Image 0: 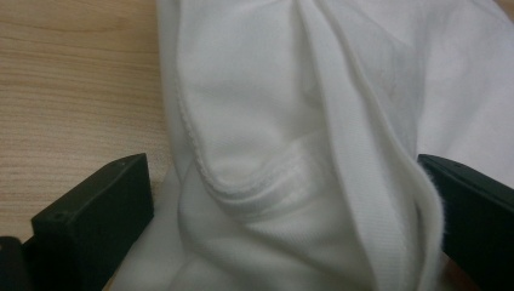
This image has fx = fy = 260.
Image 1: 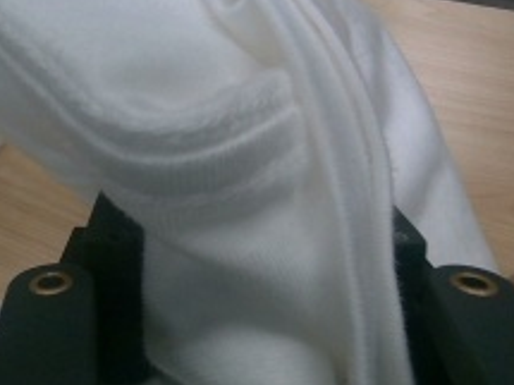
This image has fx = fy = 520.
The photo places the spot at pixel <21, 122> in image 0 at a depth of 9.9 cm.
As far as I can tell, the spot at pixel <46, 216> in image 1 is 24.7 cm from the camera.
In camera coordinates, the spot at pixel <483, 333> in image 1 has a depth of 6.8 cm.
